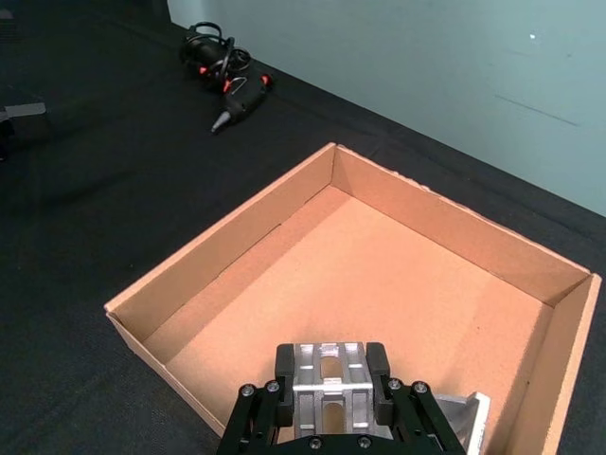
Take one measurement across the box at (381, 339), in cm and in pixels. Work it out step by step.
Actual size ≈ 20.3 cm
Edge pixels: (188, 244), (561, 427)
Size in the image = √((561 − 188)² + (427 − 244)²) = 415 px
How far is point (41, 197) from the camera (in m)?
0.290
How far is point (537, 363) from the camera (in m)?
0.217
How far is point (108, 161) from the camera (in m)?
0.326
